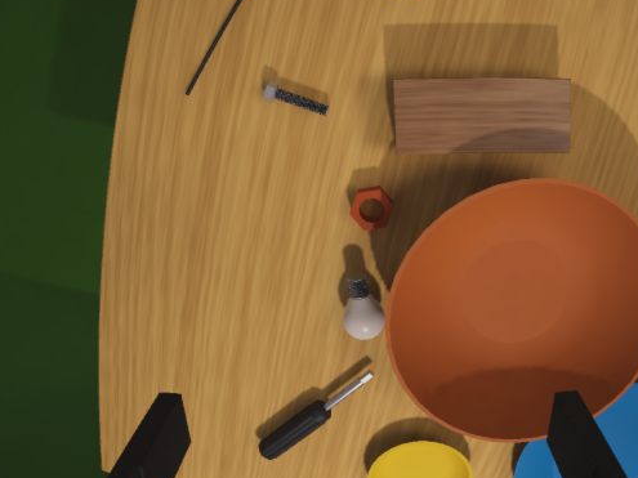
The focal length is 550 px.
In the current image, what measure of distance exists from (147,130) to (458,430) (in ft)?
0.99

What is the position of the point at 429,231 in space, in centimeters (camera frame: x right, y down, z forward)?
(6.4, -0.5, 31.1)

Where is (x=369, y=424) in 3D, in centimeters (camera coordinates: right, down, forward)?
(3.9, 14.9, 42.2)

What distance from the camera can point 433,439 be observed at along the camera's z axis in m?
0.42

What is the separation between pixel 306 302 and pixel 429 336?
9.2cm

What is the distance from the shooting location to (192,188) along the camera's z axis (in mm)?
381

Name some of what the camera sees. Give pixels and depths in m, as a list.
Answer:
- bowl (525, 308): 0.373 m
- nut (367, 220): 0.361 m
- bolt (293, 98): 0.344 m
- block (481, 115): 0.311 m
- bulb (362, 309): 0.365 m
- screwdriver (306, 421): 0.407 m

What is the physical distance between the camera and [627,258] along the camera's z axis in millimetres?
323

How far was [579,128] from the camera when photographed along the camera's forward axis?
33.4 centimetres

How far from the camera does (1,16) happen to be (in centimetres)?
106.0

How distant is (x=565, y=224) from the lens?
342 mm

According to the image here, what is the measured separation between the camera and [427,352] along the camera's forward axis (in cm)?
36.8

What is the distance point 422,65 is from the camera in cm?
33.7
